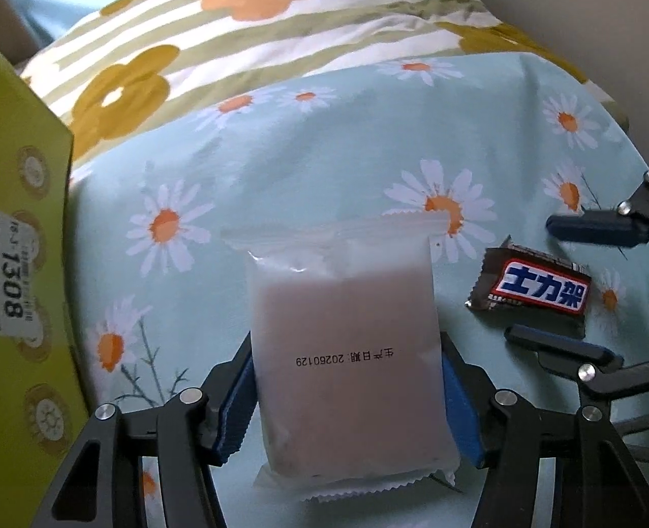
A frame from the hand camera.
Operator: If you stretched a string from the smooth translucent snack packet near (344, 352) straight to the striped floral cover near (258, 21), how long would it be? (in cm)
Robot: roughly 63.6cm
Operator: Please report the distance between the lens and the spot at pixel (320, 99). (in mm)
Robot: roughly 175mm
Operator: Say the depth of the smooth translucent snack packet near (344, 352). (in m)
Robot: roughly 0.089m
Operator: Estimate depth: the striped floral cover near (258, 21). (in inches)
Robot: roughly 18.3in
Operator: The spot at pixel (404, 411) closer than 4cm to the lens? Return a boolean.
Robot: false
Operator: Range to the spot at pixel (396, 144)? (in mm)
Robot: roughly 162mm
